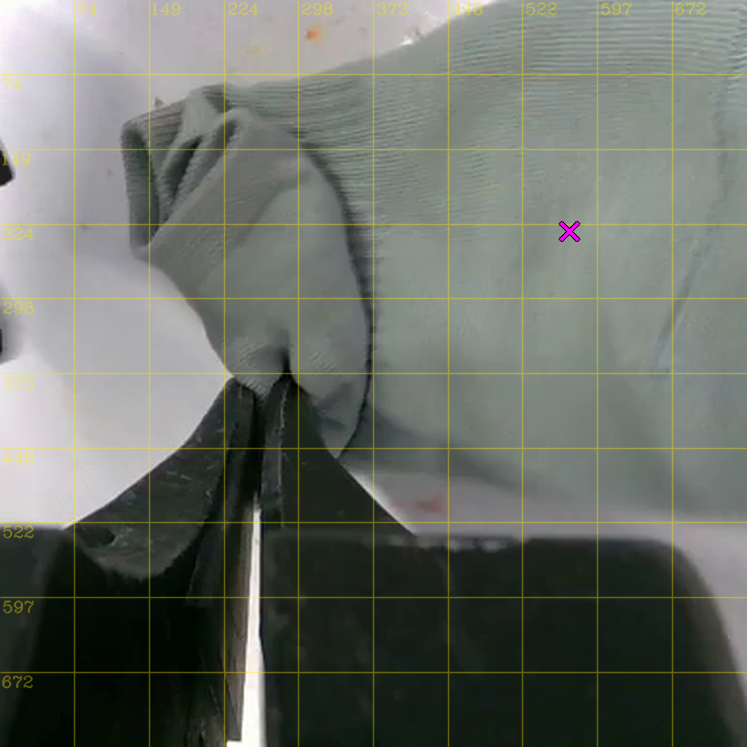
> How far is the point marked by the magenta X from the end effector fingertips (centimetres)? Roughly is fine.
6 cm
